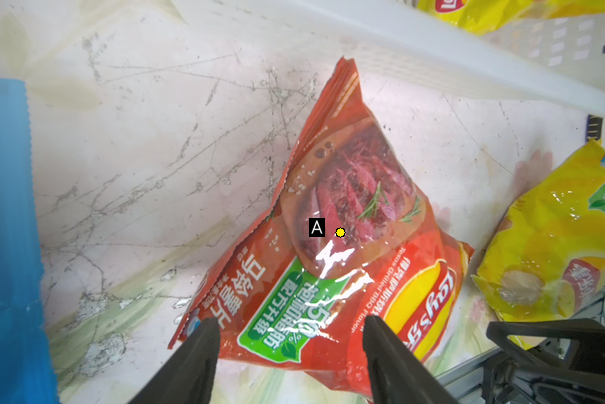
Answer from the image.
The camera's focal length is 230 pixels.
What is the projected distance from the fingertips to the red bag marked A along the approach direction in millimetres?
38mm
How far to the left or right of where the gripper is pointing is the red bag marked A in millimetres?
right: 25mm
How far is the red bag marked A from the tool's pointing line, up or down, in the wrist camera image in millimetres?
up: 20mm
